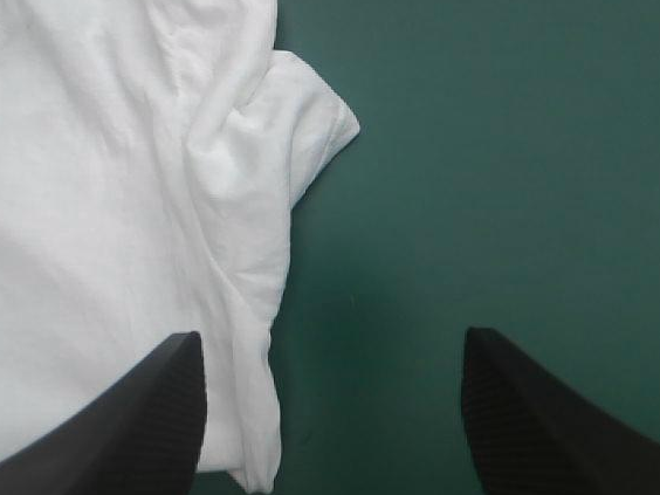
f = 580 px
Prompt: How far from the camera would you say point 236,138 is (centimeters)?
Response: 27.1 cm.

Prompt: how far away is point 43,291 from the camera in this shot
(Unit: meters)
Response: 0.297 m.

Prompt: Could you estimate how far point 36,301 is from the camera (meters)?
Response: 0.297 m.

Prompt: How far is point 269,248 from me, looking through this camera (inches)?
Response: 10.6 in.

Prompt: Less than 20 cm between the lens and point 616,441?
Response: Yes.

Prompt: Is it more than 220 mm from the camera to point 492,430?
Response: No.

